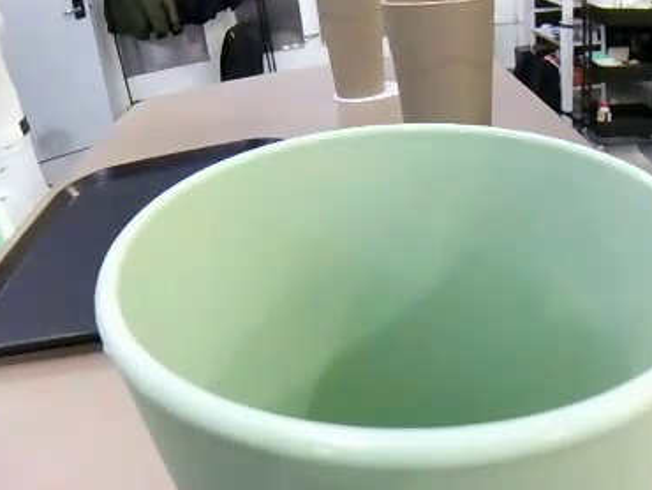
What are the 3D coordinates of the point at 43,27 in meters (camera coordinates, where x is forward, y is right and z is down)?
(3.889, -1.931, -1.491)

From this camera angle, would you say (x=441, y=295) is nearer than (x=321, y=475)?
No

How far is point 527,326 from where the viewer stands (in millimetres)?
116

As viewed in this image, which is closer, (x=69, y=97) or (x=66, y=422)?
(x=66, y=422)

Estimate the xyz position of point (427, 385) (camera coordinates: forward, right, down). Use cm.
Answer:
(13.3, 2.1, 3.0)

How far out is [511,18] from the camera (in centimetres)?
415.4

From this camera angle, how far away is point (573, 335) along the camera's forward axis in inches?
4.25

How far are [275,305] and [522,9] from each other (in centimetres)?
453.9

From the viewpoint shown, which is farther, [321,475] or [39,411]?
[39,411]

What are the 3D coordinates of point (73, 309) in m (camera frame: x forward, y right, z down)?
(0.446, -0.187, 0.043)

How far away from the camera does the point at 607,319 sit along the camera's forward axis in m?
0.100

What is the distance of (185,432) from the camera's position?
2.35 inches

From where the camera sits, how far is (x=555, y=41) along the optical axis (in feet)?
10.001

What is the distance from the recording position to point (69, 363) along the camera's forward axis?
1.268 feet

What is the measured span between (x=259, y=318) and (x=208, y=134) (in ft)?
2.291

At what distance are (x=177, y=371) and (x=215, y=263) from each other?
0.020m

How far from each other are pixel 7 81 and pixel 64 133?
368.4 centimetres

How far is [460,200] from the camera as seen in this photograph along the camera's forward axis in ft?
0.378

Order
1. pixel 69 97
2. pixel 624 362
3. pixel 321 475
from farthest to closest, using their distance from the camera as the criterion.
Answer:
pixel 69 97 > pixel 624 362 > pixel 321 475

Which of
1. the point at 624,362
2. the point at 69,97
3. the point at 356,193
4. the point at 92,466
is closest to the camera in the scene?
the point at 624,362

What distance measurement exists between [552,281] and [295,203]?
4.8 centimetres

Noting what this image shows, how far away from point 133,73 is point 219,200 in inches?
178.13

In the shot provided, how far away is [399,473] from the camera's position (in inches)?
2.01
